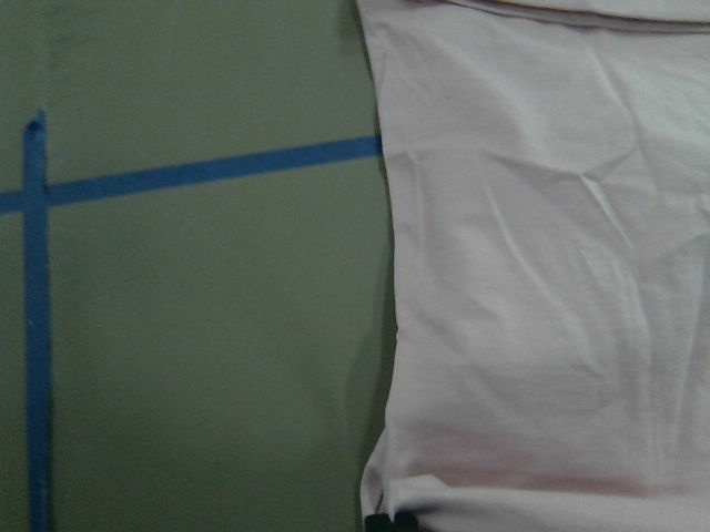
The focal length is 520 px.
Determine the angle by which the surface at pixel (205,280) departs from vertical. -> 90 degrees
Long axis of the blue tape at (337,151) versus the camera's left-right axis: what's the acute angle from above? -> 12 degrees
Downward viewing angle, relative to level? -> 75 degrees
